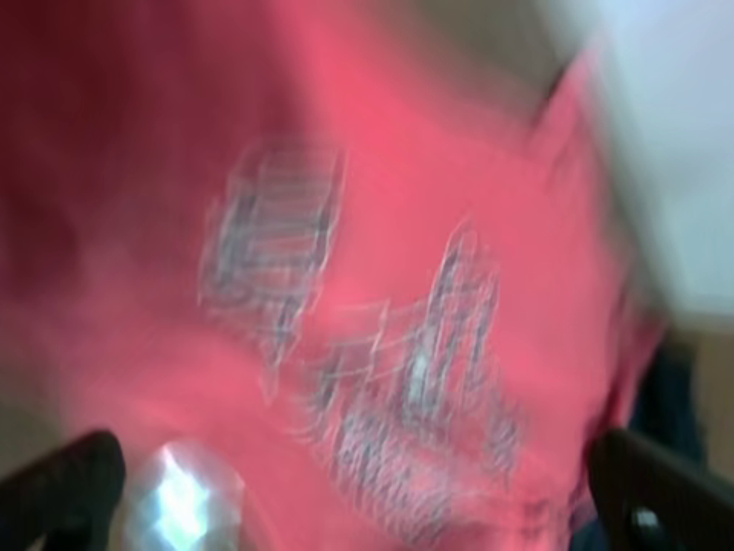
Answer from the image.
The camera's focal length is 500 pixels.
- Hey, is the red cloth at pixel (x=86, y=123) within 3 inches of your fingertips right now? (yes/no)
- No.
